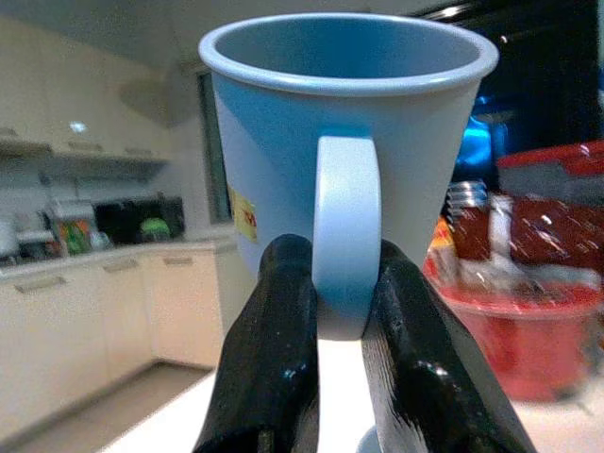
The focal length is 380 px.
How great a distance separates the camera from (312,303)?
2.70 inches

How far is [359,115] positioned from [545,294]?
33.1 cm

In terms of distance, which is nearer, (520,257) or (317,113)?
(317,113)

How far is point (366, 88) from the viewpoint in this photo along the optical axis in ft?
0.263

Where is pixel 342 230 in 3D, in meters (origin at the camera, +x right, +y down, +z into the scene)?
(0.008, 0.002, 0.073)

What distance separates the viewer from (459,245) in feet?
1.450

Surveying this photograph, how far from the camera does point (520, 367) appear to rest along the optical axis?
309 mm

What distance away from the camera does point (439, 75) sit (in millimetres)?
87

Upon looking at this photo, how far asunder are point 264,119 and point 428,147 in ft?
0.137

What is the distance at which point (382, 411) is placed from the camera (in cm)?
6.7

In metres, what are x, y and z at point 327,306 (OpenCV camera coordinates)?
(0.005, 0.017, 0.075)

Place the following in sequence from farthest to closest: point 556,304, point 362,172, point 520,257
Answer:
point 520,257 > point 556,304 > point 362,172

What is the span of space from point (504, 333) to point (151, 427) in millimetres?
307

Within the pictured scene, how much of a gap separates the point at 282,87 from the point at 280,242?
3.5 cm

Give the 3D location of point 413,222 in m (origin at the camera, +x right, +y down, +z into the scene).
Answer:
(0.034, 0.000, 0.117)

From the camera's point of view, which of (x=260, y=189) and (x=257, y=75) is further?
(x=260, y=189)

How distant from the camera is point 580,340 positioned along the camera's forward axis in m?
0.301

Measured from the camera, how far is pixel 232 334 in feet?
0.210

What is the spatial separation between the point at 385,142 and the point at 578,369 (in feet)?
1.072

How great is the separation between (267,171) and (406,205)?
0.040 m

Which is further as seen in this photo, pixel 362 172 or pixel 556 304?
pixel 556 304

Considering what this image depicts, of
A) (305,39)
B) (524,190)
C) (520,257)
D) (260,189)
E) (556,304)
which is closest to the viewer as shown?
(260,189)

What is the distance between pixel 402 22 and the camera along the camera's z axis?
5.14 inches
